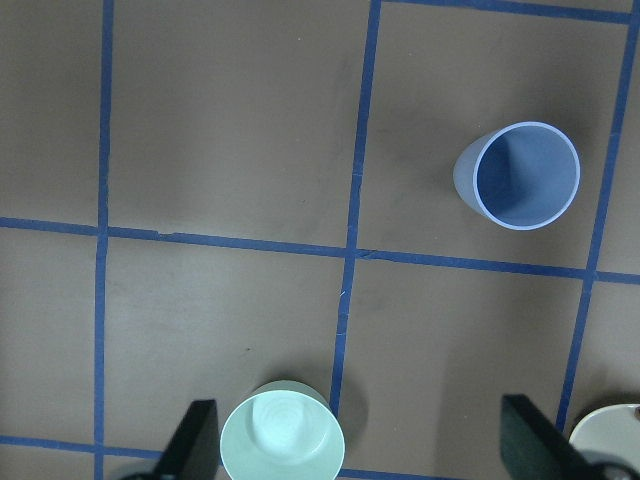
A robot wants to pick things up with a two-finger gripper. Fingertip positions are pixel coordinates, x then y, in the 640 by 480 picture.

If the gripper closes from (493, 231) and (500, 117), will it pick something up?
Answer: Yes

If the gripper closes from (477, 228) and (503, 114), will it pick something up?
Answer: Yes

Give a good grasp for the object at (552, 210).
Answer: [[503, 232], [519, 117]]

